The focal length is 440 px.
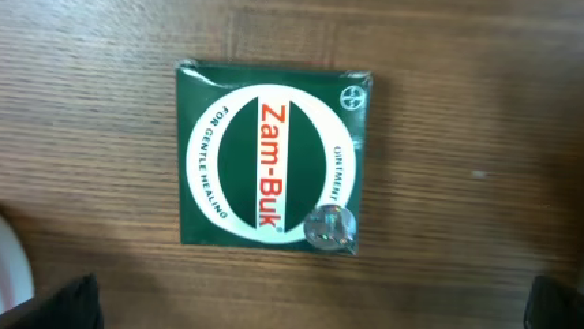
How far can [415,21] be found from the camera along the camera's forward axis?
157mm

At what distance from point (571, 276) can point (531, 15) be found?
10.8cm

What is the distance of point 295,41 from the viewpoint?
0.530 ft

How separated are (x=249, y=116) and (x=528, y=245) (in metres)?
0.125

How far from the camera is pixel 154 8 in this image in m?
0.162

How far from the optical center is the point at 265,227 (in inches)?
6.16

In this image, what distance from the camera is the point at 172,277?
190mm

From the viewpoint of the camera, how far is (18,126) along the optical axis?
177 millimetres

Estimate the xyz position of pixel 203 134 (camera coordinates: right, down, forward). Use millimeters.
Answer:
(-29, -10, 148)

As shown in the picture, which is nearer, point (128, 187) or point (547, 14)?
point (547, 14)

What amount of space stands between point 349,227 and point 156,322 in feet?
0.328

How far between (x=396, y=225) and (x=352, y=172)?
43 mm

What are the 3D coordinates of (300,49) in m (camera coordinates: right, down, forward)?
(0.003, -0.042, 0.162)

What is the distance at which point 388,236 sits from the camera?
0.180 m

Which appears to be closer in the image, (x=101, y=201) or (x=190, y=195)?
(x=190, y=195)

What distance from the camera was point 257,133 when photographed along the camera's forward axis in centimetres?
14.6

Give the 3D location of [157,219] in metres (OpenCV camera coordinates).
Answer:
(-0.054, 0.022, 0.183)

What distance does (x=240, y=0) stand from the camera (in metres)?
0.159

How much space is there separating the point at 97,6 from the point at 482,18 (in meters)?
0.141

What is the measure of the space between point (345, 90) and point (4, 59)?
0.425 feet
